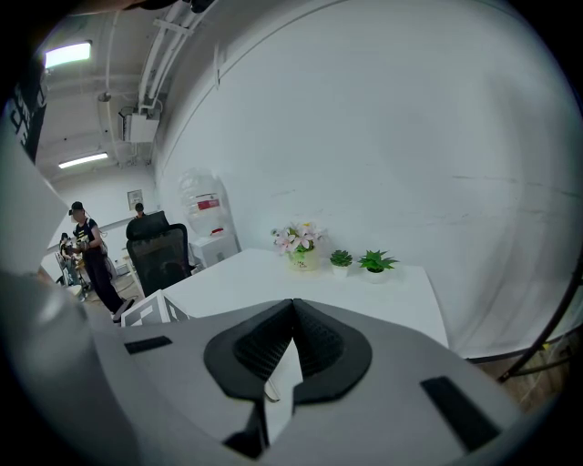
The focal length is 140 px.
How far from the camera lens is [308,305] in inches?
3.72

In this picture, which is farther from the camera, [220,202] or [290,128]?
[220,202]

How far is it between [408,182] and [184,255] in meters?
1.391

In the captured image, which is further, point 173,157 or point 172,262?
point 173,157

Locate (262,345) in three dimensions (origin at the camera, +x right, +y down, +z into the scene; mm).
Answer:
(-18, 67, 67)

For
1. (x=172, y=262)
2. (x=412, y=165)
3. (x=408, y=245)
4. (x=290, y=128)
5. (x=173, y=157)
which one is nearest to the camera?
(x=412, y=165)

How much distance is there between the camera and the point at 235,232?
1002 mm

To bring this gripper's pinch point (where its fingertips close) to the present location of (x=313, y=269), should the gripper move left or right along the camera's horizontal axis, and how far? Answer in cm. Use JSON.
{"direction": "right", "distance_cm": 8.8}

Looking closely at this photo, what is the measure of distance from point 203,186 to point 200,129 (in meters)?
0.695

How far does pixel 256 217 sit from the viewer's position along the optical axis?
824 millimetres

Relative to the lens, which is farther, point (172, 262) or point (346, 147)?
point (172, 262)

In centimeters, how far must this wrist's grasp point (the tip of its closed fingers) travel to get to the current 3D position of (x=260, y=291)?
36.2

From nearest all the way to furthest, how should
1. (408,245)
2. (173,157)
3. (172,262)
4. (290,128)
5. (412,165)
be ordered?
(412,165), (408,245), (290,128), (172,262), (173,157)

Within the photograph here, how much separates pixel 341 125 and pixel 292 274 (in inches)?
23.95

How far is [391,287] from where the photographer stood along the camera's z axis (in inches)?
13.17

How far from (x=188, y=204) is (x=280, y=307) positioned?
41.18 inches

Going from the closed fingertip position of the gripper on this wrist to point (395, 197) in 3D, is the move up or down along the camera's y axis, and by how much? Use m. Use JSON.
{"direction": "up", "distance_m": 0.177}

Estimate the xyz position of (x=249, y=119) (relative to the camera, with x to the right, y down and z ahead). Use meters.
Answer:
(-0.255, -0.664, 0.659)

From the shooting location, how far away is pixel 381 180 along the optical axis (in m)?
0.426

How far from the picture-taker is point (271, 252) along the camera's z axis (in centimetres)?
75.7

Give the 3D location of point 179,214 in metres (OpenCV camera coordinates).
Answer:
(-1.783, -0.281, 1.818)

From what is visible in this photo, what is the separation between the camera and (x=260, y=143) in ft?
2.173

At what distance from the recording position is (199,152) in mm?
1056

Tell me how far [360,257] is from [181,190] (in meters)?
1.158

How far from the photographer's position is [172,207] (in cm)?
205.8

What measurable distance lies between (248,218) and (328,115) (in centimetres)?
72.1

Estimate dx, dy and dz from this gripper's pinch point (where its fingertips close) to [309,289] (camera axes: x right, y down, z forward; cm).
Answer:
(5.9, 12.6, 29.7)
